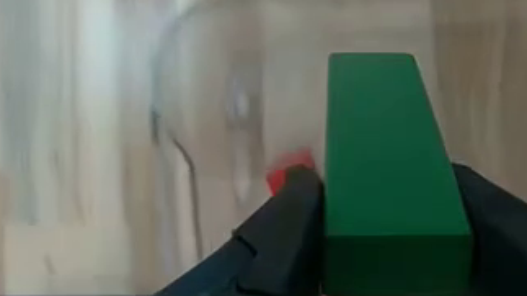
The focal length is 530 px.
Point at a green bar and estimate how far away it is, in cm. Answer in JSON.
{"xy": [387, 131], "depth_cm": 11.2}
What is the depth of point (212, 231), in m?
0.28
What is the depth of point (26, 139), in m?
0.26
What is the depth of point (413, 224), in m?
0.09
